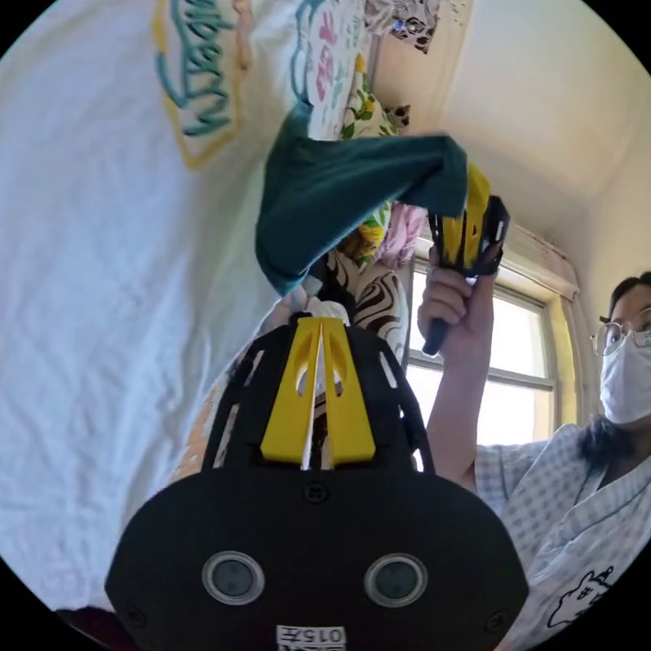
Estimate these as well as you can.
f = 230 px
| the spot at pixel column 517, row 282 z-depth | 173.8 cm |
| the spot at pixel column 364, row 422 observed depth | 7.1 cm |
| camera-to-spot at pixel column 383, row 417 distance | 7.3 cm |
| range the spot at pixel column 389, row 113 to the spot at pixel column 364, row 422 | 195.2 cm |
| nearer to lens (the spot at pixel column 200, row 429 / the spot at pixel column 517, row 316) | the spot at pixel column 200, row 429 |
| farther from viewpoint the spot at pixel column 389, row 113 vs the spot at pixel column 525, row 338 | the spot at pixel column 525, row 338 |
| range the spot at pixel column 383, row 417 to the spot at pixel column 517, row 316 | 254.9 cm |
